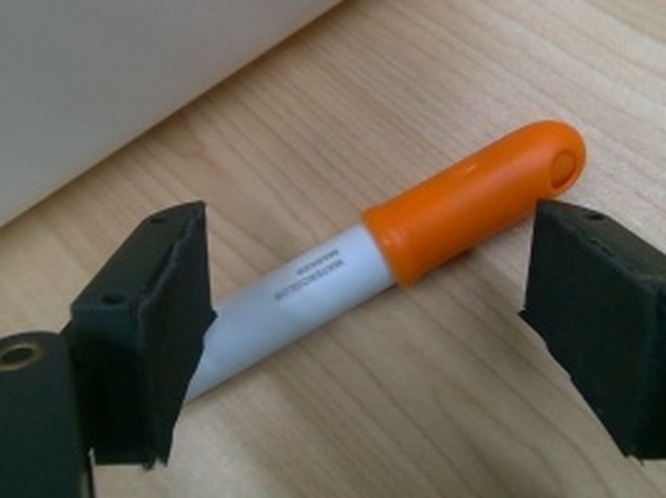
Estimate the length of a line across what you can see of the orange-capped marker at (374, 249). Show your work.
True size ≈ 1.3 cm
Endpoints: (361, 225), (392, 282)
Apparent size = √((392 − 361)² + (282 − 225)²) = 65 px
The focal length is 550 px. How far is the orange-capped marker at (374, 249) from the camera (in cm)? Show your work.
Depth = focal length × true size ÷ apparent size = 550 × 1.3 ÷ 65 = 11.0 cm
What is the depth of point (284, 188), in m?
0.13
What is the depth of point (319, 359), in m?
0.12
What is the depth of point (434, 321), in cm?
11.4
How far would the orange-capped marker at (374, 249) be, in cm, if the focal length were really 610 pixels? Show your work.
Depth = focal length × true size ÷ apparent size = 610 × 1.3 ÷ 65 = 12.2 cm
